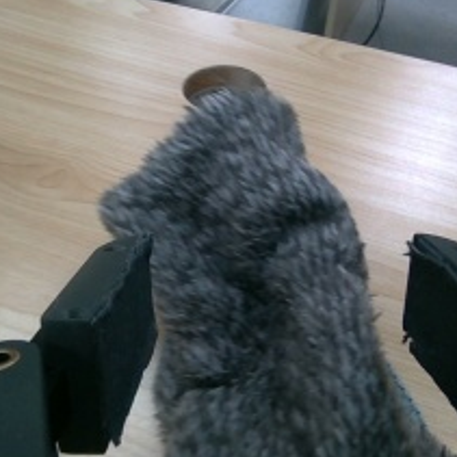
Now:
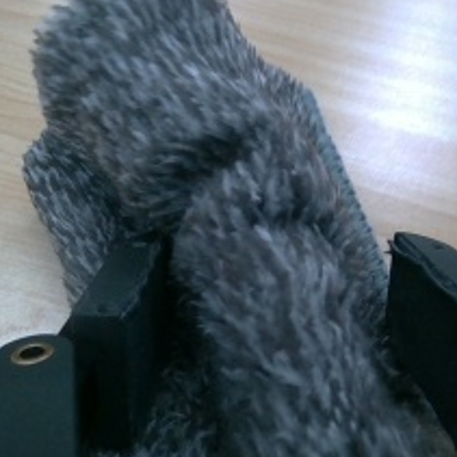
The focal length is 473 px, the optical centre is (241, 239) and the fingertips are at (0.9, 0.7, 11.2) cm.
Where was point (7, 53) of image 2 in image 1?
[102, 144]
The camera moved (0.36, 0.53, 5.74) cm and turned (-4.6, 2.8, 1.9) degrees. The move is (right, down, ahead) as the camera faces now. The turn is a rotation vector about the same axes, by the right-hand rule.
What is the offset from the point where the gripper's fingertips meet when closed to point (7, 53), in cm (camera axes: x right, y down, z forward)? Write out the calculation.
Match in image 1: (102, 144)
Lens distortion: small
Corrected for the turn = (102, 144) rotated by (4.6, -2.8, -1.9) degrees = (70, 107)
Disparity in x = 70 - 7 = 63 px
Pixels from centre = 70 - 241 = -171 px
Depth = (focal length * move right - pixels from centre * move ahead) / disparity = (473 * 0.36 - (-171) * 5.74) / 63 = (170.28 - (-981.54)) / 63 = 1151.82 / 63 = 18.3 cm
Right of the camera = (x - centre x) * depth / focal length = (7 - 241) * 18.3 / 473 = -9.1 cm
Down from the camera = (y - centre y) * depth / focal length = (53 - 239) * 18.3 / 473 = -7.2 cm
From the fingertips = (right, down, depth) - fingertips = (-9.1, -7.2, 18.3) - (0.9, 0.7, 11.2) = (-10.0, -7.9, 7.1) cm
Between the fingers? no
